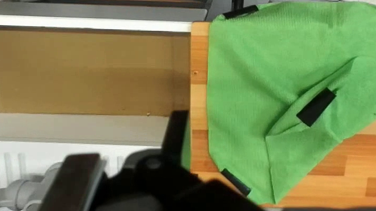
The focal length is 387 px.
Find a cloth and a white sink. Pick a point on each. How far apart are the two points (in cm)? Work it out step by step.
Cloth: at (284, 70), depth ≈ 47.8 cm
White sink: at (67, 23), depth ≈ 50.7 cm
Offset across the image ≈ 28.7 cm
Depth offset = 50.7 − 47.8 = 2.9 cm
Total distance = √(offset across the image² + depth offset²) = √(28.7² + 2.9²) = 28.8 cm
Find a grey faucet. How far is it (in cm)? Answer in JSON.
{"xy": [22, 193], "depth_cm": 52.6}
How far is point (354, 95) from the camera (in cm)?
47.6
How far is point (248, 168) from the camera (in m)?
0.526
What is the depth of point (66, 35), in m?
0.565
